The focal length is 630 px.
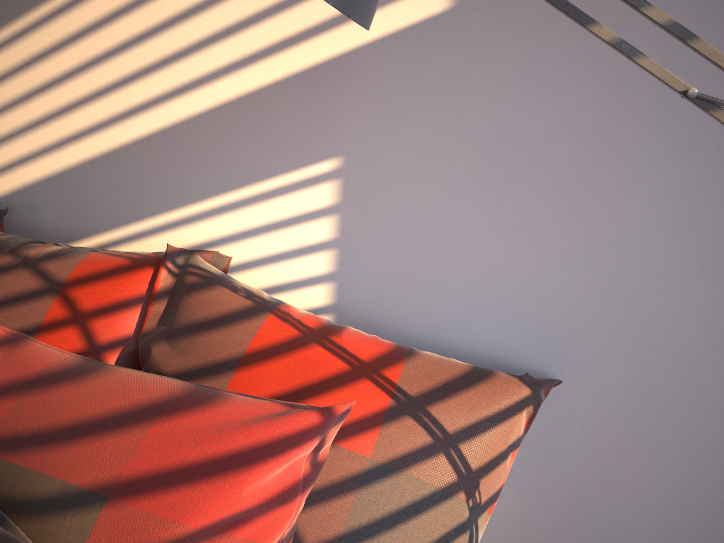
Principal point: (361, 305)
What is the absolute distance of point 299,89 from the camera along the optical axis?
1226 millimetres

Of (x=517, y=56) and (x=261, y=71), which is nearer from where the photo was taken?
(x=517, y=56)

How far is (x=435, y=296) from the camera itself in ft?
4.00

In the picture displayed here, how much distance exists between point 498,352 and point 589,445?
24 cm

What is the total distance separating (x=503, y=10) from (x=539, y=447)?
0.79 meters

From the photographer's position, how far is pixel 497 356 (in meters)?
1.20

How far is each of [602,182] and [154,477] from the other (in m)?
0.83

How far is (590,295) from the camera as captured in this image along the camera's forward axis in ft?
3.61

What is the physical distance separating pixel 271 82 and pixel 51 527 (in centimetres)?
88

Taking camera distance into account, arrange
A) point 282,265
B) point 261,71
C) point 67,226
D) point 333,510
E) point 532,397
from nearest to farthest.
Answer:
point 333,510
point 532,397
point 261,71
point 282,265
point 67,226

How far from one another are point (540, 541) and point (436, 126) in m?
0.84

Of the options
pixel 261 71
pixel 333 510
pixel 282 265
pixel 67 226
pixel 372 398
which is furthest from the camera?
pixel 67 226

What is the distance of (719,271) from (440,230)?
1.54ft

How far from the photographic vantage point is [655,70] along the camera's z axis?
58 centimetres

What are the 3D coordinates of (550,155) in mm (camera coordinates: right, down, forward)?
(322, -256, 1069)

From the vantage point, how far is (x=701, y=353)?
105 centimetres

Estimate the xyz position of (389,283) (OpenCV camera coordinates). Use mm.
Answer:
(56, -46, 1254)

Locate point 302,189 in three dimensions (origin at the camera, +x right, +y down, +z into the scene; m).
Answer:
(-0.12, -0.24, 1.28)

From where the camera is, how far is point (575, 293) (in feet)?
3.64

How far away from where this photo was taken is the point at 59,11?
142 centimetres

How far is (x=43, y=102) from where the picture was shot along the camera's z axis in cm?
151

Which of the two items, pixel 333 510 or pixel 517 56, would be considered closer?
pixel 333 510

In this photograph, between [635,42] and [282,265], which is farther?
[282,265]
